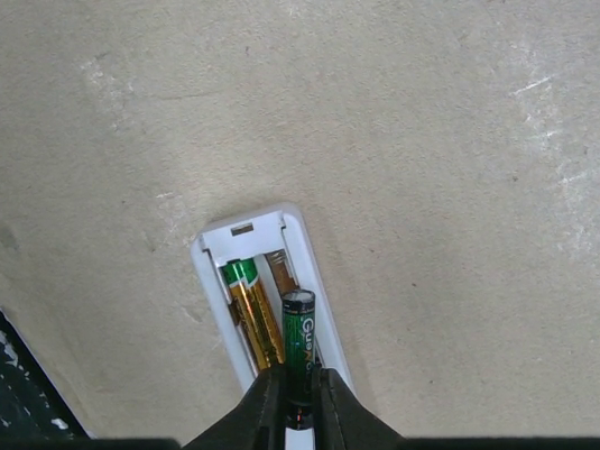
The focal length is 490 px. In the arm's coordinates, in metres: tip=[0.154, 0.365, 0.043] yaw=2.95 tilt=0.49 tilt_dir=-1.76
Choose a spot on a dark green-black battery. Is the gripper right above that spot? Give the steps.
Dark green-black battery: at (300, 297)
Spot straight below the gripper: (301, 321)
Gap right in the picture: about 0.000 m
Gap up in the picture: about 0.026 m
Picture right, in the arm's axes = (cos(yaw), sin(yaw)) = (cos(2.95), sin(2.95)) = (-0.982, 0.190)
Picture up, in the arm's axes = (-sin(yaw), cos(yaw)) = (-0.190, -0.982)
Move = gap right * picture right + gap up * picture up = 0.000 * (-0.982, 0.190) + 0.026 * (-0.190, -0.982) = (-0.005, -0.026) m
New position = tip + move = (0.154, 0.365) + (-0.005, -0.026) = (0.149, 0.339) m
Length of the move = sqrt((-0.005)^2 + (-0.026)^2) = 0.026 m
Lined up (within 0.02 m)? 0.026 >= 0.02, so no
